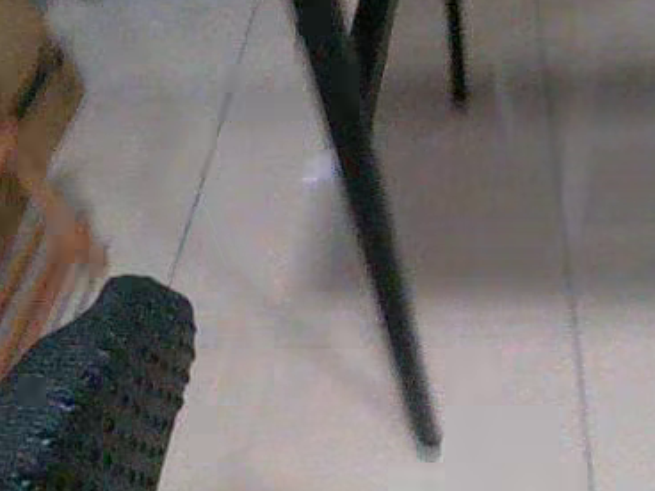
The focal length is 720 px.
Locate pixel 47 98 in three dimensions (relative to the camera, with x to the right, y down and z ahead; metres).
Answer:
(-0.439, -0.231, 1.171)

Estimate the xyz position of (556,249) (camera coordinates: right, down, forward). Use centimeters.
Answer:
(28.1, 0.5, 86.1)

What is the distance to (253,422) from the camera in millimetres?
817

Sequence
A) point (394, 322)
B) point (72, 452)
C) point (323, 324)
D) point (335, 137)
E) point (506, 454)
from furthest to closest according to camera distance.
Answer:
point (323, 324) → point (506, 454) → point (394, 322) → point (335, 137) → point (72, 452)

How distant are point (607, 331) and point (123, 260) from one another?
0.635 m

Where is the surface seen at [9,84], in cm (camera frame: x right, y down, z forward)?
(-46.2, -23.5, 109.1)

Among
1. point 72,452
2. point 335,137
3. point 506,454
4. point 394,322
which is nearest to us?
point 72,452

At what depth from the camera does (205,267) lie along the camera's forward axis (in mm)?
961

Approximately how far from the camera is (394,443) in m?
0.763

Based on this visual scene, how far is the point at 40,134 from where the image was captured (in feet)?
3.773

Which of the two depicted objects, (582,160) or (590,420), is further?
(582,160)

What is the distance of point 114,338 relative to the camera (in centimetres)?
8.1

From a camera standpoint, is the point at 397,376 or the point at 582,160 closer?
the point at 397,376

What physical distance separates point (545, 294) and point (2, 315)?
68.5 cm

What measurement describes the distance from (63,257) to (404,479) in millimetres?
539

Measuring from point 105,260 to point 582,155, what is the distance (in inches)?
26.02

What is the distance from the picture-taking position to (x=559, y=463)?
2.332 ft

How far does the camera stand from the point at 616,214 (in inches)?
34.34

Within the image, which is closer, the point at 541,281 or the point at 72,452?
the point at 72,452

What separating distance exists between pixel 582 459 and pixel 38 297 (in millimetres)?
691

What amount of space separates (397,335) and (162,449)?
0.509 m

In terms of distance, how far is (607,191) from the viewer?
0.894 metres

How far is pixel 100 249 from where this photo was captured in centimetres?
100.6
